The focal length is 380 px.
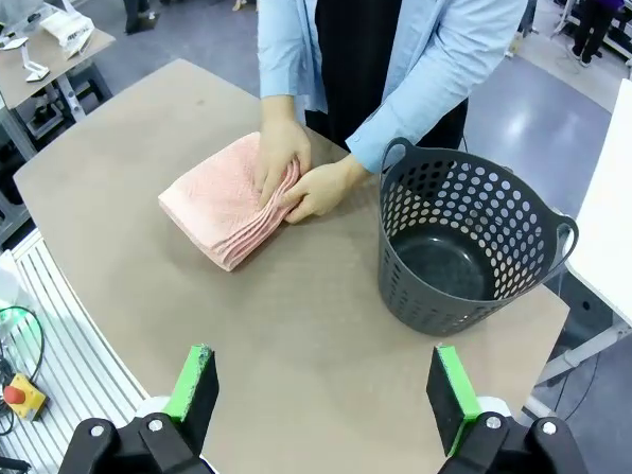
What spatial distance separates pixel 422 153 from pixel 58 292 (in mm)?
856

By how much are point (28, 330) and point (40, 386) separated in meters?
0.150

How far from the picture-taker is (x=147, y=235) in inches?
27.06

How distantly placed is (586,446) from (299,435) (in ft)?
4.730

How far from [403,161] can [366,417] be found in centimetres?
37.3

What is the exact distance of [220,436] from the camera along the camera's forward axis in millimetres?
501

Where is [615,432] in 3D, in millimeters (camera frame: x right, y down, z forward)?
(1322, 845, 1150)

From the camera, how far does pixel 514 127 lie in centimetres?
208.3

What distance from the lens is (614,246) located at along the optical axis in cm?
68.8

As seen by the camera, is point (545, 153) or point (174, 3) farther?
point (174, 3)

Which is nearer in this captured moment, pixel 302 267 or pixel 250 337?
pixel 250 337

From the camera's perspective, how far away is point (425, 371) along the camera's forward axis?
55.3 centimetres

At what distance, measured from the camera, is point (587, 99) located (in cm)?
232.3

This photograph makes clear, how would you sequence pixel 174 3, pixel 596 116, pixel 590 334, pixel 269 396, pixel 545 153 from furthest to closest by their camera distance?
1. pixel 174 3
2. pixel 596 116
3. pixel 545 153
4. pixel 590 334
5. pixel 269 396

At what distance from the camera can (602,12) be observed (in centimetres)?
210.2

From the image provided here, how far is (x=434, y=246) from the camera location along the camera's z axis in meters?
0.668

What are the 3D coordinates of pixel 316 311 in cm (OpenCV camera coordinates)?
(0.1, 11.9, 60.9)

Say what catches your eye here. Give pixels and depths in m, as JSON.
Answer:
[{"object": "dark perforated basket", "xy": [461, 249], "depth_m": 0.654}, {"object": "pale pink towel", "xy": [221, 205], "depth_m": 0.650}]
